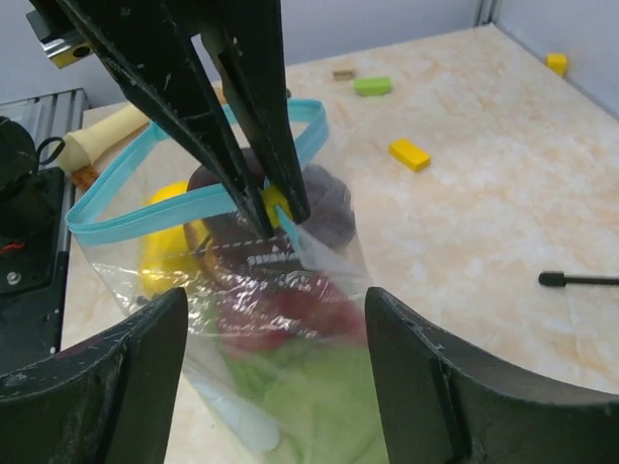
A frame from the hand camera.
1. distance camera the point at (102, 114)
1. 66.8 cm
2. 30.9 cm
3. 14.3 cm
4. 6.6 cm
1
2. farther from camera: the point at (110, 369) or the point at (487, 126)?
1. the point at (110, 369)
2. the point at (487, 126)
2
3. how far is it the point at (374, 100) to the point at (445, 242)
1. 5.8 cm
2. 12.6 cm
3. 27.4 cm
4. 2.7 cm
3
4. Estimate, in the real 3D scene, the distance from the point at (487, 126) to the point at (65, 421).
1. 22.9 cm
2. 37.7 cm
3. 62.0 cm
3
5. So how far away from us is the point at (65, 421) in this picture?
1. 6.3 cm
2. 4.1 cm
1
